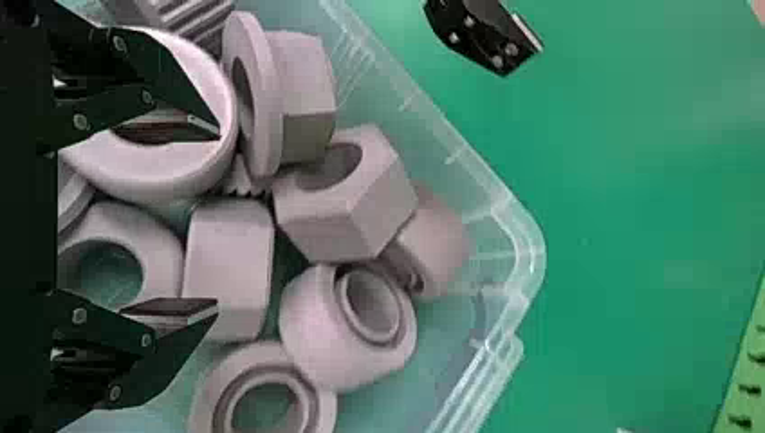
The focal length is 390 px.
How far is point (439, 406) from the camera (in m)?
0.233
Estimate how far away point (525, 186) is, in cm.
46.9
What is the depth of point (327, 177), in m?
0.275
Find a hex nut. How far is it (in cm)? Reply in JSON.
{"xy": [343, 197], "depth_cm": 23.1}
